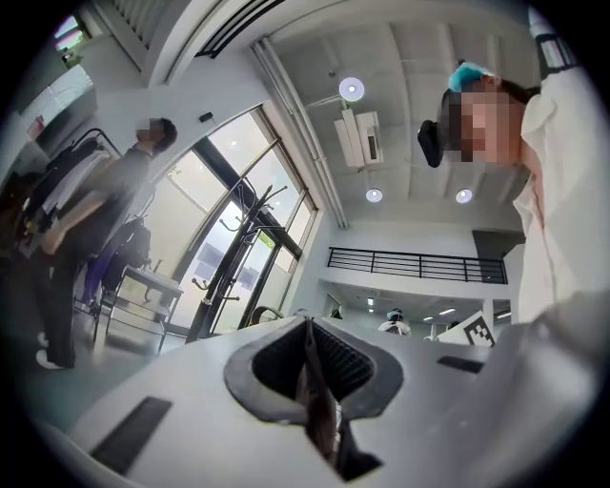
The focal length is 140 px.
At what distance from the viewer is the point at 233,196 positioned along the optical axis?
2291 mm

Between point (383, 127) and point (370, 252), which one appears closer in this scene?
point (383, 127)

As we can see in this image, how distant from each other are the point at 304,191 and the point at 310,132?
1.671m

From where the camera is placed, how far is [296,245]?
3.951 metres

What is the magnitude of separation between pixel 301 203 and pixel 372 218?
9.460 feet

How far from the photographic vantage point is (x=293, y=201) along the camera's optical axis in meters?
3.974

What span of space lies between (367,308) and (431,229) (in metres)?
4.532

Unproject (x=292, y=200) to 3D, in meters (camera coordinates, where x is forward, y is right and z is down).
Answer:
(3.950, -0.432, -1.232)

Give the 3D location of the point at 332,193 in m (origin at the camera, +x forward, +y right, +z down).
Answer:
(4.429, 0.789, -1.611)

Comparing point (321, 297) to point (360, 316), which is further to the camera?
point (360, 316)

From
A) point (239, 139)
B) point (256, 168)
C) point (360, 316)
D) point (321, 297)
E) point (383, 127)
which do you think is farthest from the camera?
point (360, 316)

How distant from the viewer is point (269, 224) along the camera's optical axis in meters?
3.020

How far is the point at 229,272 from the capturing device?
229.7 cm

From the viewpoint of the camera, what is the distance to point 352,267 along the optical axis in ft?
15.180

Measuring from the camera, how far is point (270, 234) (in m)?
3.140

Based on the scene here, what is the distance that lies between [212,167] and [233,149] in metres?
0.666

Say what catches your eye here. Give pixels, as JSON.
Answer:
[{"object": "coat rack", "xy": [229, 273]}]

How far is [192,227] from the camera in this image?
176.9cm
